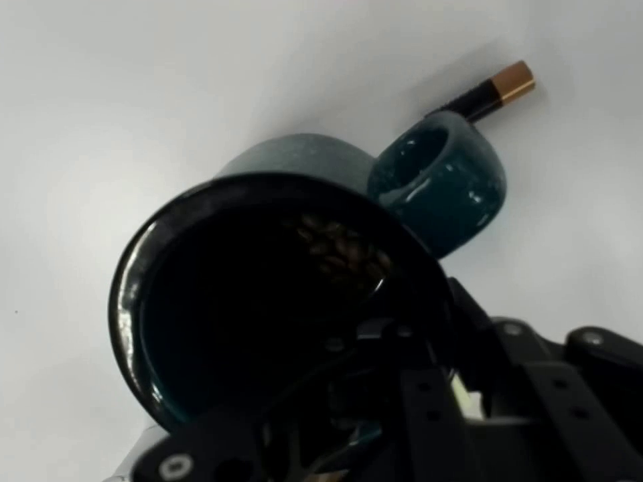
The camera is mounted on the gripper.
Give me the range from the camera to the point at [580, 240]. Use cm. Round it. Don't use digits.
Twenty-four centimetres
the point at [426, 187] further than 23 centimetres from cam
No
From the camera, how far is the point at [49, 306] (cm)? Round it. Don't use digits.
Twenty-eight centimetres
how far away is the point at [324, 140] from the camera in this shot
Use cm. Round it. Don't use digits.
Twenty-two centimetres
